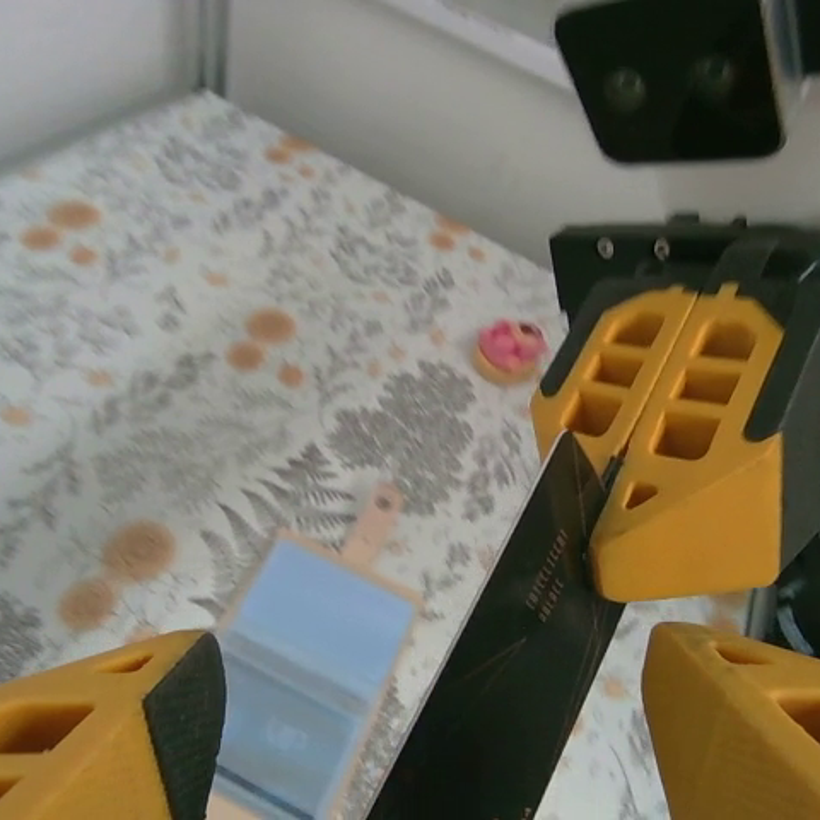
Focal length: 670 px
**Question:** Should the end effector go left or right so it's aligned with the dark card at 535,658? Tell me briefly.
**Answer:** My answer: right.

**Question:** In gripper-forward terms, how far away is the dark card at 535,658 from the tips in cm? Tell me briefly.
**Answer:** Something like 1.7 cm.

